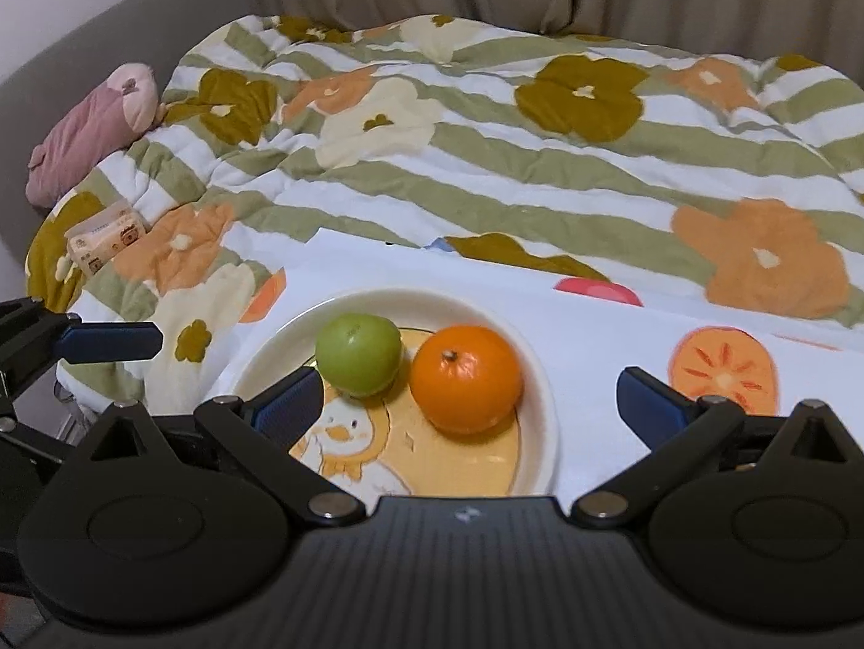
> Along the camera's axes, how far is it from the apple at (360, 349) to the orange at (466, 382) in each of left/right, up/down and forward/back? Give it in centimeters. Round it.
6 cm to the right, 1 cm down and 2 cm back
> Relative to where the plate at (415, 458) is in the frame, is the apple up or down?
up
> Keeping the pink pillow at (118, 112) where it is, which way must the plate at (415, 458) be moved to reach it, right or left?
left
> Is the gripper opening of 4 cm too narrow to fit around the orange at (466, 382)?
yes
> Picture-wise, does getting the orange at (466, 382) to the pink pillow at (118, 112) require moving it down or up?
up
> With respect to the pink pillow at (118, 112), where is the apple in depth from the camera: farther or closer?
closer
